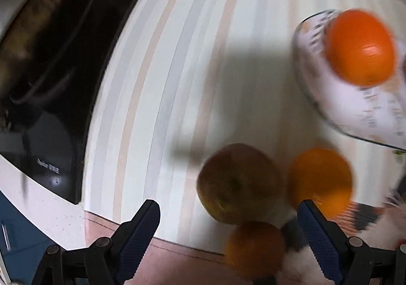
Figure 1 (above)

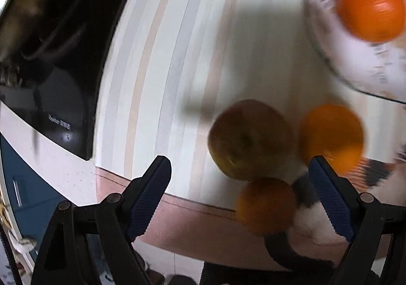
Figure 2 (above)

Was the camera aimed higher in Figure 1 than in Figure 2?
Yes
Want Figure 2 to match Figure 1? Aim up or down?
Up
